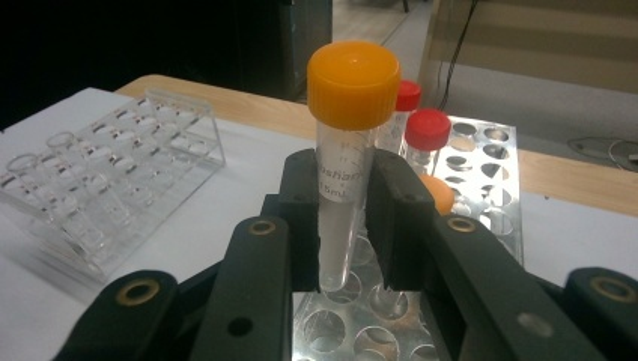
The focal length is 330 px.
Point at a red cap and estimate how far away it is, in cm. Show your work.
Pixel: (428, 125)
Opposite edges: (407, 129), (449, 129)
Span in the image = 449 - 407 = 42 px
True span ~ 1.9 cm
Depth = focal length * true span / span in the image = 330 * 1.9 / 42 = 14.9 cm
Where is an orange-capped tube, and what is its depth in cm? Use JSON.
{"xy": [352, 66], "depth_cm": 6.3}
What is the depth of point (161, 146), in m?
0.259
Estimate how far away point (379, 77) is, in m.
0.062
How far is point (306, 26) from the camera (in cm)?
160.1
